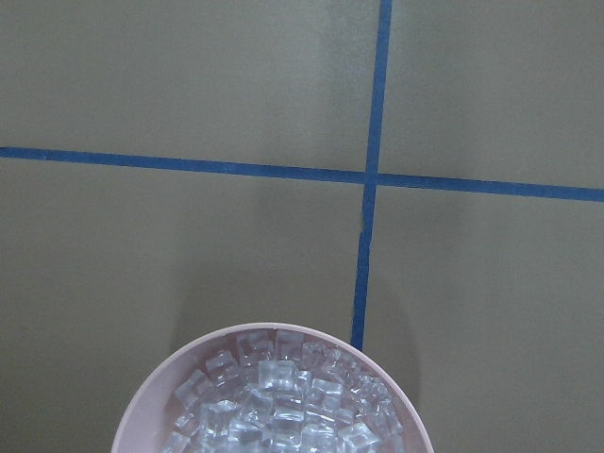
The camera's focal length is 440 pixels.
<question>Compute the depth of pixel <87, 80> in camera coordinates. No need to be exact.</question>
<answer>0.39 metres.</answer>
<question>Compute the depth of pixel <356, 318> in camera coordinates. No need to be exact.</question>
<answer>0.36 metres.</answer>
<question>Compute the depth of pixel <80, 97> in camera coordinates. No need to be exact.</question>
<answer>0.39 metres.</answer>
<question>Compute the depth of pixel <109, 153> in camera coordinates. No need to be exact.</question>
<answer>0.39 metres.</answer>
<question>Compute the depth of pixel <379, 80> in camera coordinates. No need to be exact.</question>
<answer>0.37 metres.</answer>
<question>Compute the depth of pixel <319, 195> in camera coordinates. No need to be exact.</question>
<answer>0.37 metres.</answer>
